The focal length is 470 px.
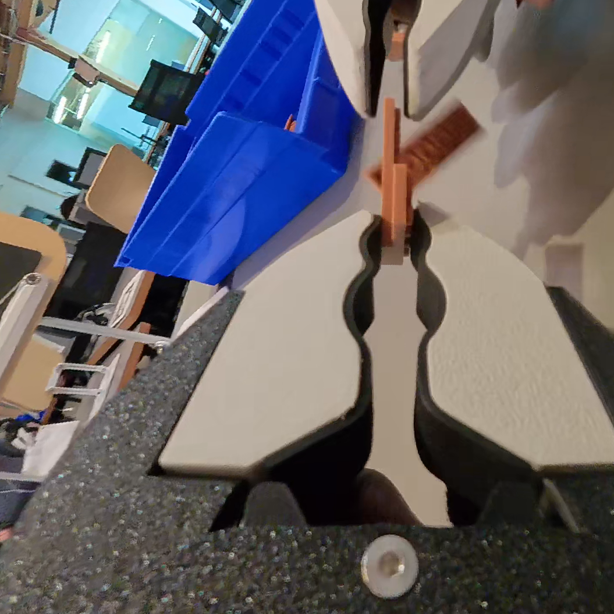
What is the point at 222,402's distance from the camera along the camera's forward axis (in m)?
0.078

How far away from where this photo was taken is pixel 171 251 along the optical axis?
0.494m

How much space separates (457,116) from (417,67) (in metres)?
0.027

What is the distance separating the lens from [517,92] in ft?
0.678

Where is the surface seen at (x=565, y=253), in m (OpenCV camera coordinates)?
(0.095, -0.020, 0.157)

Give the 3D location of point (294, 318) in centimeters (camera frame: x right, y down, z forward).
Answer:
(-0.1, 0.1, 9.1)

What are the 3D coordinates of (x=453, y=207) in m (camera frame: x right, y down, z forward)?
(0.075, -0.052, 0.224)

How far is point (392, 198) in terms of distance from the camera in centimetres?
12.1

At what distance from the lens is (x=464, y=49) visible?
12.9 cm

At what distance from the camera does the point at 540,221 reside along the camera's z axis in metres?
0.171

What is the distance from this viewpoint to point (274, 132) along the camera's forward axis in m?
0.318

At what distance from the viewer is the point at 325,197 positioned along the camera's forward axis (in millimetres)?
380

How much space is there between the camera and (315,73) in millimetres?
349
